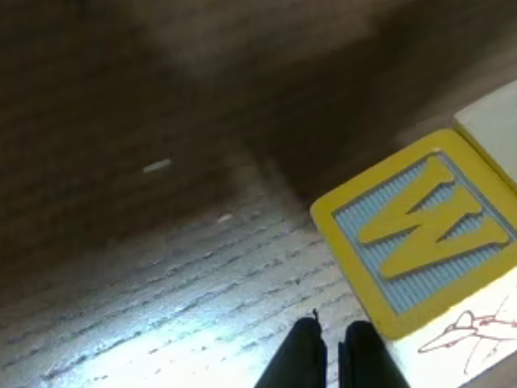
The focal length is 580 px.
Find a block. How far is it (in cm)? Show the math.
Position in the image: (443, 248)
Endpoints: (389, 158), (507, 354)
Size in the image = sqrt((507 - 389)**2 + (354 - 158)**2) = 229 px
Real size ~ 3.7 cm
Distance = focal length * real size / size in the image = 580 * 3.7 / 229 = 9.4 cm
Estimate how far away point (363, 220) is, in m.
0.094
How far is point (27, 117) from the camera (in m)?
0.103
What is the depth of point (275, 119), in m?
0.123
